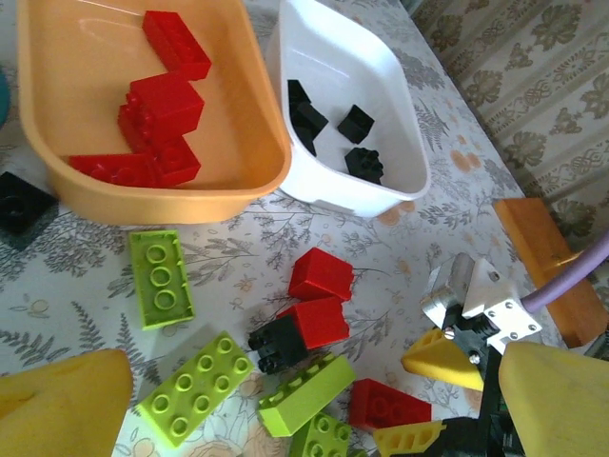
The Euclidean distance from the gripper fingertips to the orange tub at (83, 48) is 0.33 m.
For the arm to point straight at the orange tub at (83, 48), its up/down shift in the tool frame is 0.07 m up.
